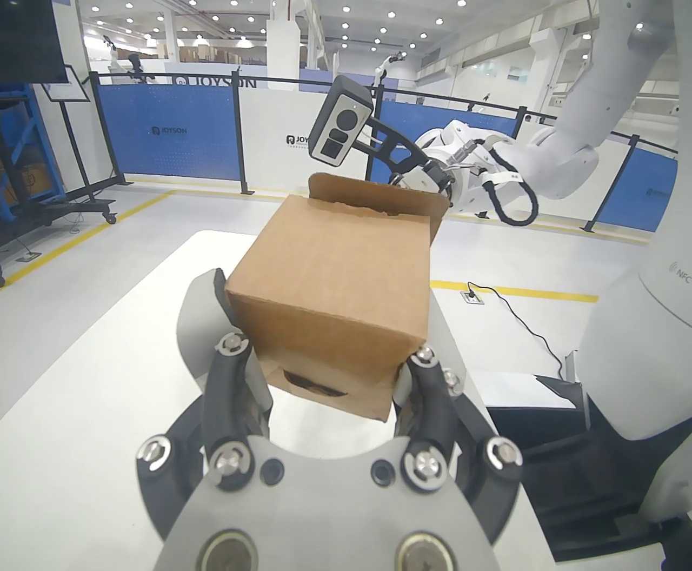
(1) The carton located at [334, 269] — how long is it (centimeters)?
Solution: 11.4
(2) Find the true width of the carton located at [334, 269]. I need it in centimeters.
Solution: 7.5
